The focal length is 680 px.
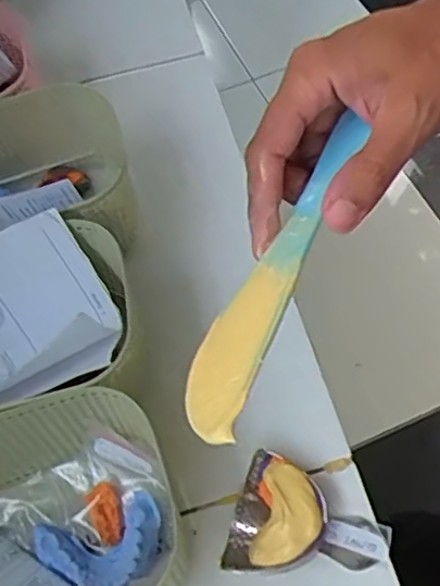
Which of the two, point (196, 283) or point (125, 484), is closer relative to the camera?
point (125, 484)

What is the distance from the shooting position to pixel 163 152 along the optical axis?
61.5cm

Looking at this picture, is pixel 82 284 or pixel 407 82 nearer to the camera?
pixel 407 82

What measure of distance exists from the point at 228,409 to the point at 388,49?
161 millimetres

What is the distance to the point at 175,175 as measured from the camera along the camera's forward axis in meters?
0.619

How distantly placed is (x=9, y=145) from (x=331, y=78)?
1.200 feet

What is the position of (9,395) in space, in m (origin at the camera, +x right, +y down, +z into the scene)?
(-0.120, 0.058, 0.405)

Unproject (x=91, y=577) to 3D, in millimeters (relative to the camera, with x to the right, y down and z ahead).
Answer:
(-69, 154, 381)

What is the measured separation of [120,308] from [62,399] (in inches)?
3.88

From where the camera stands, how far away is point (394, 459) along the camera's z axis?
1.249 m

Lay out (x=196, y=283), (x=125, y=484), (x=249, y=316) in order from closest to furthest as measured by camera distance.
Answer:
(x=249, y=316), (x=125, y=484), (x=196, y=283)

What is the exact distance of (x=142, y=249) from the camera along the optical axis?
1.735ft

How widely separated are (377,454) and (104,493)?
93.3cm

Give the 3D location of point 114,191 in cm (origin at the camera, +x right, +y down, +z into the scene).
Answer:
(-6.8, -6.6, 44.9)

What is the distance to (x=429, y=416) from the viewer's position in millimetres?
1271

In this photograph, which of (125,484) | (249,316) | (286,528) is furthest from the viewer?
(125,484)

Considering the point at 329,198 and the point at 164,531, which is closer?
the point at 329,198

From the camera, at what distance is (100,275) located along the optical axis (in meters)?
0.451

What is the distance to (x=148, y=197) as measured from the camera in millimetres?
575

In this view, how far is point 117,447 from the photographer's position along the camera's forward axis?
1.334ft

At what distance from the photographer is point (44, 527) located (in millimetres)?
393

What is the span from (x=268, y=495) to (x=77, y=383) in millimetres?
124

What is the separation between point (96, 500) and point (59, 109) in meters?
0.302
